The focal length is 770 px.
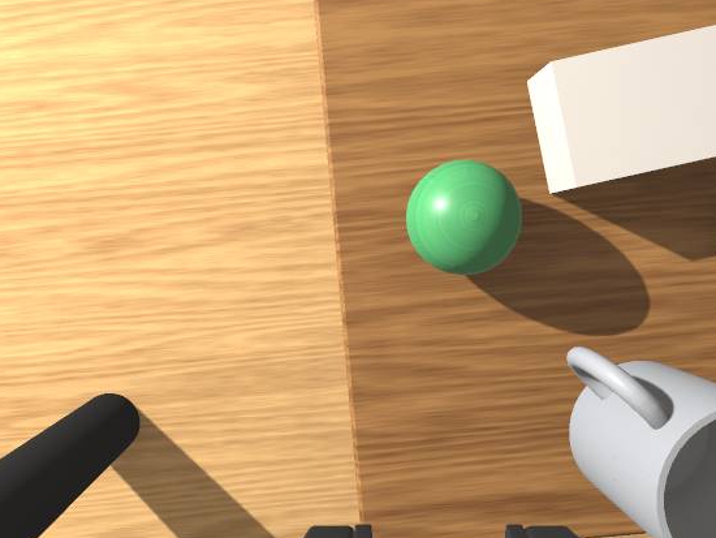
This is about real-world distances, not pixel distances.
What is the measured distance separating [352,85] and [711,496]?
11.00 inches

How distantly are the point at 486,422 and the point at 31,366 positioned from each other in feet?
2.999

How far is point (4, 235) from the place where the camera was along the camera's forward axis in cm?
112.7

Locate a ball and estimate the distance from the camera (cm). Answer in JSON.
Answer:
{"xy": [464, 216], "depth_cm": 35.4}

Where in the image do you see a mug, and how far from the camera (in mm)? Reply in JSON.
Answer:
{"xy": [711, 481], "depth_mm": 397}

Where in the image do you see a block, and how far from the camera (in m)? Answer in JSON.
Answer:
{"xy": [672, 99], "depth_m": 0.369}

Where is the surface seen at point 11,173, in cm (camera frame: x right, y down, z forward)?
(-51.3, -14.1, 112.5)

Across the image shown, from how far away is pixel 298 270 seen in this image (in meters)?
1.146

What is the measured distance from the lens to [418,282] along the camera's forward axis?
0.411 metres

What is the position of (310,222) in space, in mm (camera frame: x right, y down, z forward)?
(-71, -70, 1144)

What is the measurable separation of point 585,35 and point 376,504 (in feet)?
0.898

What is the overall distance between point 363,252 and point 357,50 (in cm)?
10.6

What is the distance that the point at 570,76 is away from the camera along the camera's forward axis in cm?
36.6

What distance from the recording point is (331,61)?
406 mm

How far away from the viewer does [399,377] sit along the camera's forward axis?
412mm

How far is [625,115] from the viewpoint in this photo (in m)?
0.368

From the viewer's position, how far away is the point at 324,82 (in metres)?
0.406
